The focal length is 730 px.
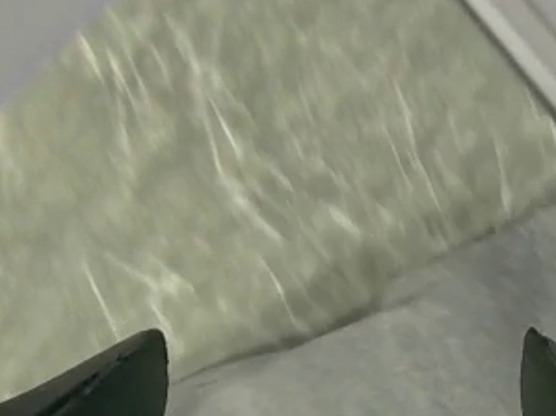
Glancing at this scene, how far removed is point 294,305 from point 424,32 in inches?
6.00

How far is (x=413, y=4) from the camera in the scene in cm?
36.8

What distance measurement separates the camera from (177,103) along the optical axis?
1.323 ft

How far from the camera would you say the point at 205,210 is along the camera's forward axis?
395 mm

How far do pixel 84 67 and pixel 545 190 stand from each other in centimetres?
25.6

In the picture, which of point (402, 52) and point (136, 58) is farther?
point (136, 58)

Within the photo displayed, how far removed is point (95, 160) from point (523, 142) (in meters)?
0.228

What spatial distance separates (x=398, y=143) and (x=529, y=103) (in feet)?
0.217

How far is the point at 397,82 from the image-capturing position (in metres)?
0.367

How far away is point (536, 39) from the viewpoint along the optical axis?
36.5 centimetres

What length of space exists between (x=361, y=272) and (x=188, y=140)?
11.7cm

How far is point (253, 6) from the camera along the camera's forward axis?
393mm

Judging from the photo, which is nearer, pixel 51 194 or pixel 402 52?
pixel 402 52

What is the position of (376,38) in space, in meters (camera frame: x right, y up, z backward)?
(0.050, 0.085, -0.372)

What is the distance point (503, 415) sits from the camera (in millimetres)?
340

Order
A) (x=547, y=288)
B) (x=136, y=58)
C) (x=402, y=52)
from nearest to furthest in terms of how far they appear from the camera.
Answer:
(x=547, y=288) → (x=402, y=52) → (x=136, y=58)

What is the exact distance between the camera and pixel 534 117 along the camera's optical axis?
34.5 cm

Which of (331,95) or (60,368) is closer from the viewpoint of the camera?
(331,95)

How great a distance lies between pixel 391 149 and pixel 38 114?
20.0 cm

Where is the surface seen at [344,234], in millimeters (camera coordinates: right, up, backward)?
(34, -14, -371)

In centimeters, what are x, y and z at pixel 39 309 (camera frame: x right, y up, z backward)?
(-13.1, -5.7, -42.1)

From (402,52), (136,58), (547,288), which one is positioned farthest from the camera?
(136,58)

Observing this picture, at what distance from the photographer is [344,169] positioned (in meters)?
0.373
